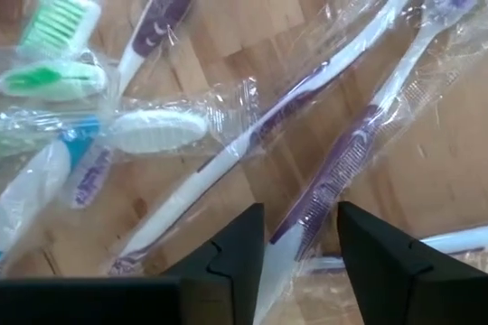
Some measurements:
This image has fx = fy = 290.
Measure the sideways offset of the purple-handled toothbrush at (x=164, y=14) from the jaws.
=> 51 millimetres to the left
Along the approach axis, how far is the purple-handled toothbrush at (x=164, y=14) ahead of the jaws?
=> 20 millimetres
